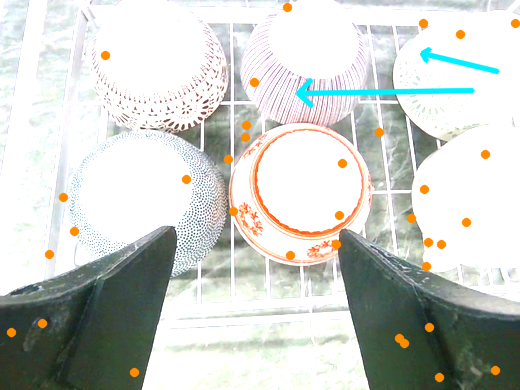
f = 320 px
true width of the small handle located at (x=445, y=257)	1.8 centimeters
